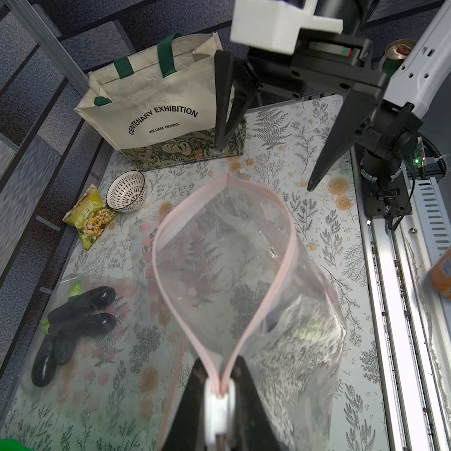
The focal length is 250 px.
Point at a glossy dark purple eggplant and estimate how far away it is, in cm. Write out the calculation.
Pixel: (93, 324)
Edge pixels: (48, 330), (115, 321)
Apparent span = √((115 − 48)² + (330 − 321)²) = 68 px
Physical span ≈ 14.1 cm
Distance from the camera = focal length × physical span ÷ apparent span = 250 × 14.1 ÷ 68 = 51.8 cm
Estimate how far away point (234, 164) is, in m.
0.639
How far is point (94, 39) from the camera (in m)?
0.681
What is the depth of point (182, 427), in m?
0.063
